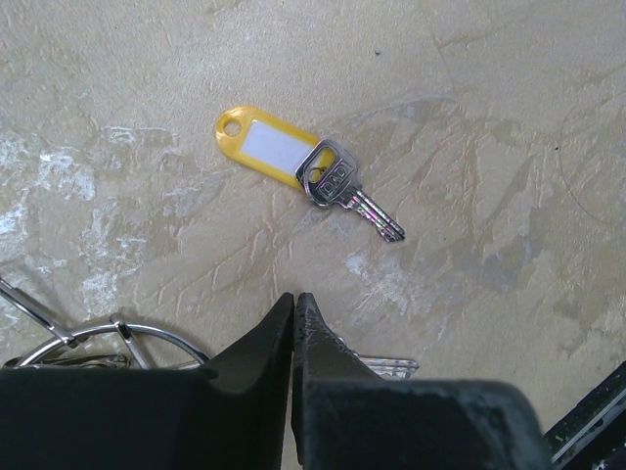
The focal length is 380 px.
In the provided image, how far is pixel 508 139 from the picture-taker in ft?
0.561

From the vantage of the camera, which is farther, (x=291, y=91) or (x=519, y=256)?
(x=519, y=256)

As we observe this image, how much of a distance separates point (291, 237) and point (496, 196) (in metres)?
0.094

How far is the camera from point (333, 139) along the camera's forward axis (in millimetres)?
155

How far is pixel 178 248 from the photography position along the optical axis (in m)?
0.144

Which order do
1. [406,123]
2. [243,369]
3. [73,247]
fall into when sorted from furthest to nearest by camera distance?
[406,123], [73,247], [243,369]

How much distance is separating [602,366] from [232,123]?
0.207m

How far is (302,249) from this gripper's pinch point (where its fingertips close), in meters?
0.021

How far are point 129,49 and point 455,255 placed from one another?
153 millimetres

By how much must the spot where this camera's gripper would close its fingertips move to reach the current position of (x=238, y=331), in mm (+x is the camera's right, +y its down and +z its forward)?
(-23, 12, 1)

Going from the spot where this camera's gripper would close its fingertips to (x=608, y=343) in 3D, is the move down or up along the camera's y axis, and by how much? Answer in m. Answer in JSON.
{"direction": "down", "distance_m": 0.027}

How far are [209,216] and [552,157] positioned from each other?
157mm

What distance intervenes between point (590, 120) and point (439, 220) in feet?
0.303

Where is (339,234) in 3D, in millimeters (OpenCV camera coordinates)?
(9, -2, 156)

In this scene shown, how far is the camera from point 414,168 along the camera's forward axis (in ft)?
0.532

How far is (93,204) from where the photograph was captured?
0.137 m

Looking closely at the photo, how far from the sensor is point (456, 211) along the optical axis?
0.167 meters

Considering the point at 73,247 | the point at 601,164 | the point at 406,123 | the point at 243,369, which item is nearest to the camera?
the point at 243,369

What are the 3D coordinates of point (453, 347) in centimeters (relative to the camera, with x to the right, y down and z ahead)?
(6.0, 4.8, 16.8)

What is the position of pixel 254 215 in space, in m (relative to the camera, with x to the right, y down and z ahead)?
(-0.025, -0.009, 0.149)

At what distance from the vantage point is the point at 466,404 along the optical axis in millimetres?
31

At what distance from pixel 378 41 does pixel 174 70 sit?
83 millimetres

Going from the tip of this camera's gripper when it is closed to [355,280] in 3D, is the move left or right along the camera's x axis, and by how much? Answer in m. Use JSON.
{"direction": "right", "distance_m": 0.024}

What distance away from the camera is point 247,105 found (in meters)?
0.146

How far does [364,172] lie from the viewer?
15.8 centimetres

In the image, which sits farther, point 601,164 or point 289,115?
point 601,164

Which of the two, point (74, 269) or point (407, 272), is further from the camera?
point (407, 272)
